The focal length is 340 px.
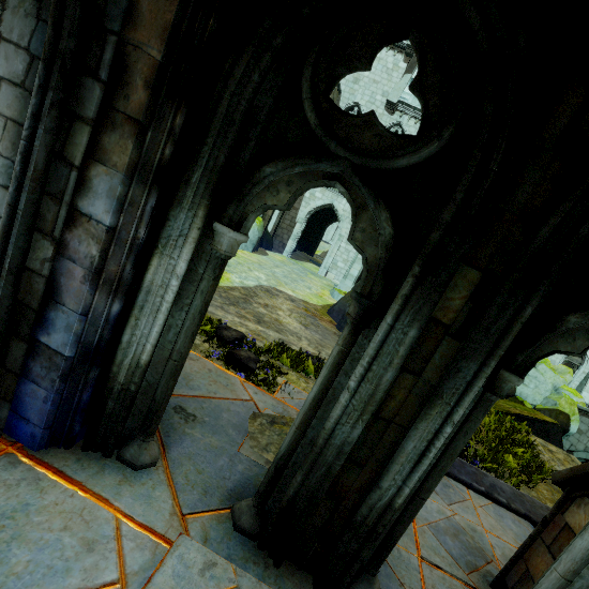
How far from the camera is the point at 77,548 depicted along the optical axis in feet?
7.19

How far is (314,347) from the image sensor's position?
9389mm

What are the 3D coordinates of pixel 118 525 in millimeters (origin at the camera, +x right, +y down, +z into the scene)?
(-1271, 1669, 2433)

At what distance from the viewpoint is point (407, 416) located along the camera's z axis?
236cm

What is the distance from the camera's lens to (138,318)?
2.64 m

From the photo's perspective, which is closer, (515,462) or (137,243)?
(137,243)

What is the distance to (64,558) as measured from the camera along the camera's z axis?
2.11 metres

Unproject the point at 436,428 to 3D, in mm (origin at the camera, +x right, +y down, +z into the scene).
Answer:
(987, 936, 2302)

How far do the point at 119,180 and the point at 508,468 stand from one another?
7998mm

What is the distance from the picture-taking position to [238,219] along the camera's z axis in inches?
100.0

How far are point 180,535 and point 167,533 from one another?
3.8 inches

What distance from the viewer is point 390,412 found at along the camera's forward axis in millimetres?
2380

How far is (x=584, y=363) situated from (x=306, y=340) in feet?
93.0

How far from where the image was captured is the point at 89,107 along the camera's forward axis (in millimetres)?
2202

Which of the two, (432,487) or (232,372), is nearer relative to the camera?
(432,487)

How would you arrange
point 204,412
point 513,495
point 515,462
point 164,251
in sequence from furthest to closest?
1. point 515,462
2. point 513,495
3. point 204,412
4. point 164,251

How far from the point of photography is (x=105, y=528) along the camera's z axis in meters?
2.38

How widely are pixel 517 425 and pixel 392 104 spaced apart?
72.1ft

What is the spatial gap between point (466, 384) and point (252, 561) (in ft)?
6.97

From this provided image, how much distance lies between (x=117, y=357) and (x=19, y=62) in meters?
2.06

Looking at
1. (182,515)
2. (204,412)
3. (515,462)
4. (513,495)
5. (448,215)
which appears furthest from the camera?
(515,462)

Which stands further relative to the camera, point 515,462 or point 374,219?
point 515,462

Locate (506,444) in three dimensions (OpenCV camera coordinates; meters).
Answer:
(4.52, 3.22, 7.00)
